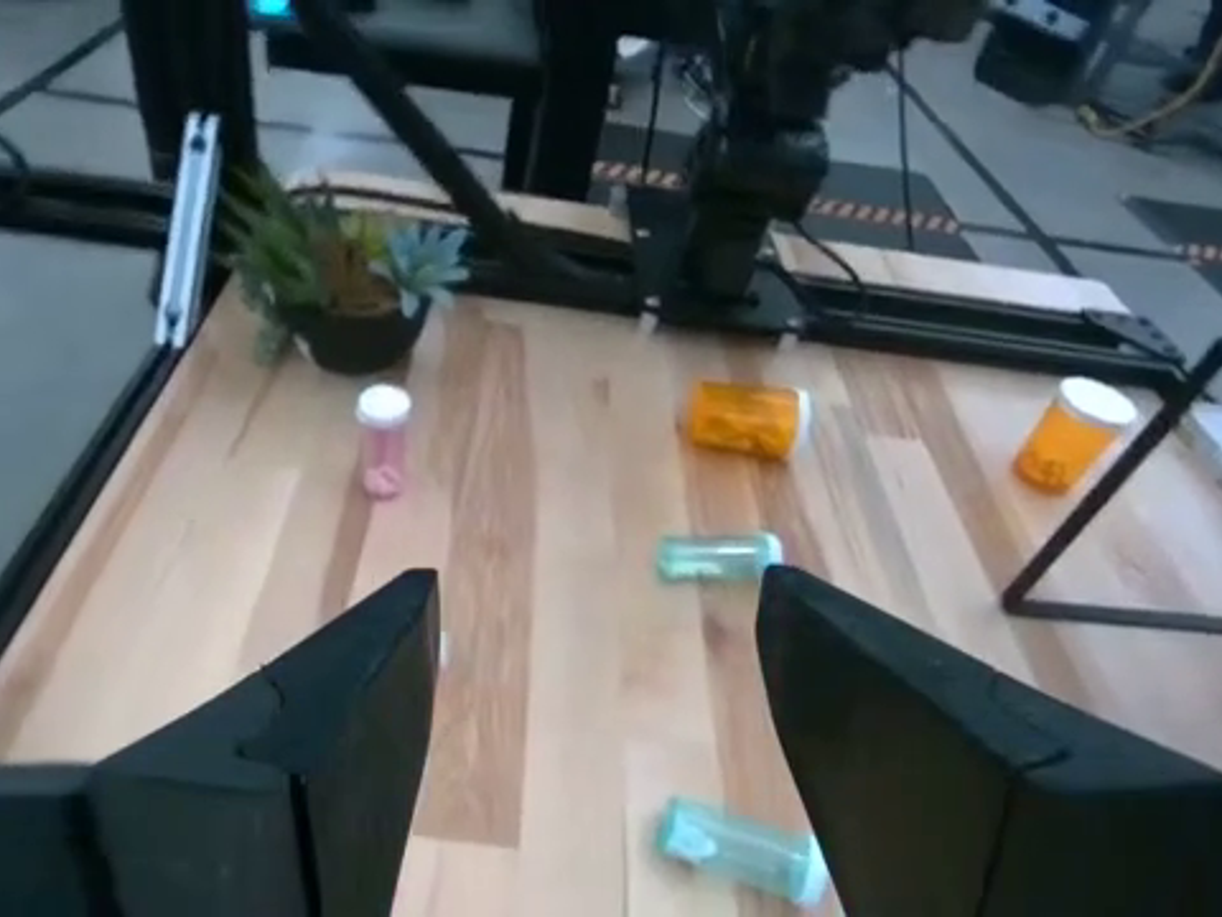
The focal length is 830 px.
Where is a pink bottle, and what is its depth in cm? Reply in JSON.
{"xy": [380, 406], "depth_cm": 42.1}
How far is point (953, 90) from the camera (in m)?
3.88
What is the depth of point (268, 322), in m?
0.54
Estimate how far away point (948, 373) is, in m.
0.62
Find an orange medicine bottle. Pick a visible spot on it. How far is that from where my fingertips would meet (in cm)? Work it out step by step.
Where the fingertips would meet: pixel (605, 605), depth ≈ 10.9 cm
Orange medicine bottle: pixel (749, 419), depth ≈ 50.7 cm
Forward = object depth - fingertip depth = 50.7 - 10.9 = 39.8 cm
Right of the fingertips ≈ 12.8 cm
Down from the fingertips ≈ -4.7 cm
Total distance = √(forward² + right² + down²) = √(39.8² + 12.8² + (-4.7)²) = 42.1 cm
